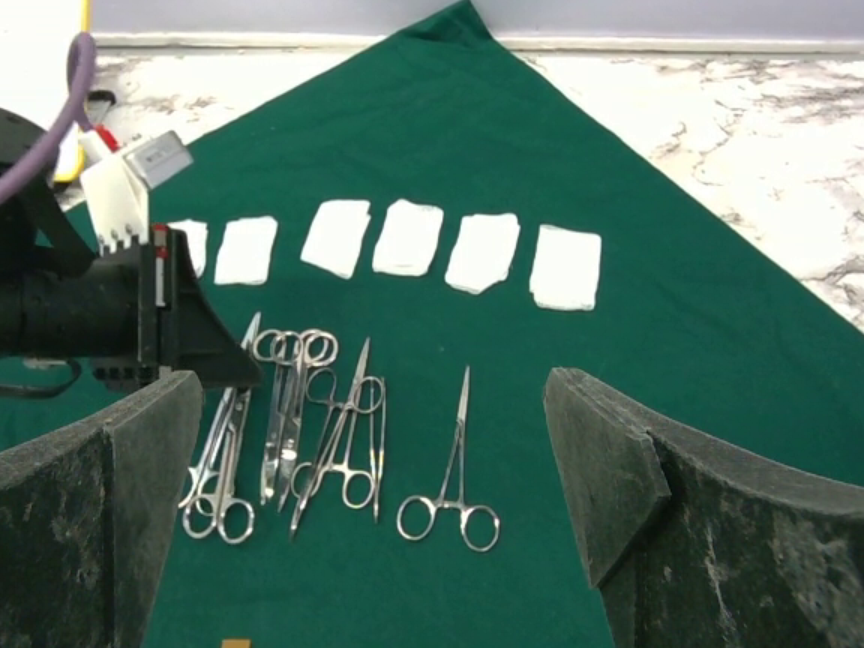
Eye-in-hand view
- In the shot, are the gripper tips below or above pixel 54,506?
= above
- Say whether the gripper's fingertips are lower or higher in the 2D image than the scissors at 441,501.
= higher
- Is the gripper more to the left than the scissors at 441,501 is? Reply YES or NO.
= YES
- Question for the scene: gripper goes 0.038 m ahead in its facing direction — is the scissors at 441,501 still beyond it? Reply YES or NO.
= YES
